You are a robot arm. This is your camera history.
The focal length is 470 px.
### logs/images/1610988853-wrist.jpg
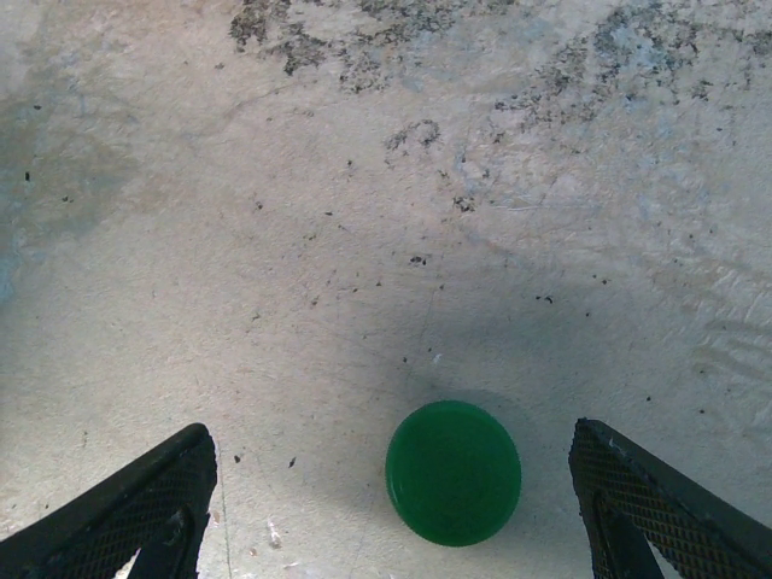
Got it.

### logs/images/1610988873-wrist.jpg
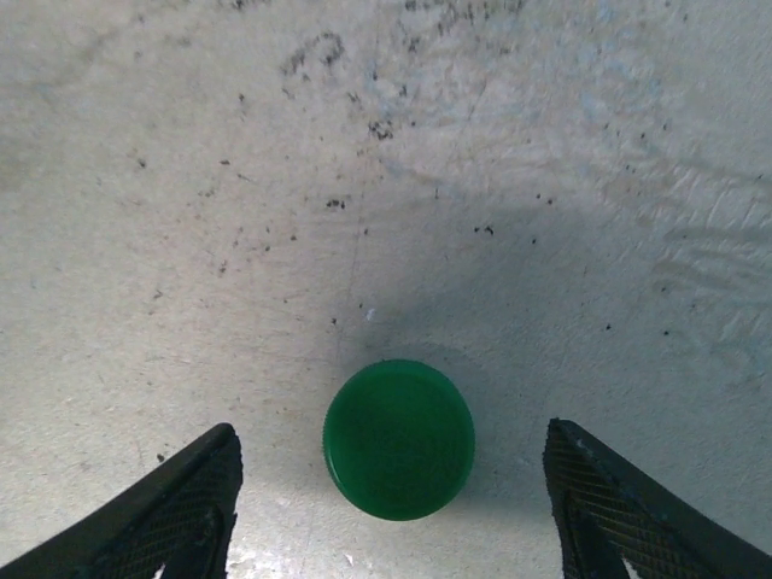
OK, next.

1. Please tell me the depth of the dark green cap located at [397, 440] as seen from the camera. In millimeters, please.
about 117 mm
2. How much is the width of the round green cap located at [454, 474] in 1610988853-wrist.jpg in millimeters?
about 39 mm
